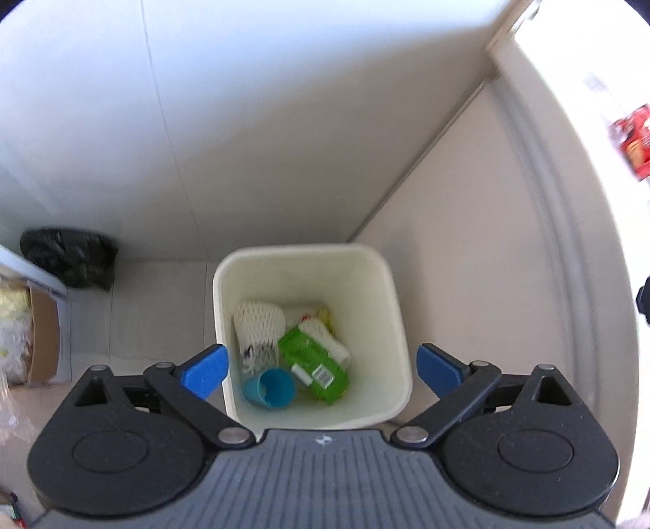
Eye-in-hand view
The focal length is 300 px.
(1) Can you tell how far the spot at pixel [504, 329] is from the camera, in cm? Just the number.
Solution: 25.9
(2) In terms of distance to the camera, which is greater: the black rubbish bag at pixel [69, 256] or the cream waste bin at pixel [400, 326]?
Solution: black rubbish bag
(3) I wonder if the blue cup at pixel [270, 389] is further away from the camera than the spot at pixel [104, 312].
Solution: no
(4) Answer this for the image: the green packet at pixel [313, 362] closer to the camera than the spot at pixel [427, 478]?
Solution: no
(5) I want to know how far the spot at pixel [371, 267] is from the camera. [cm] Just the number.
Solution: 40.6
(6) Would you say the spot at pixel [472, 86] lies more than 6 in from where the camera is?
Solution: yes
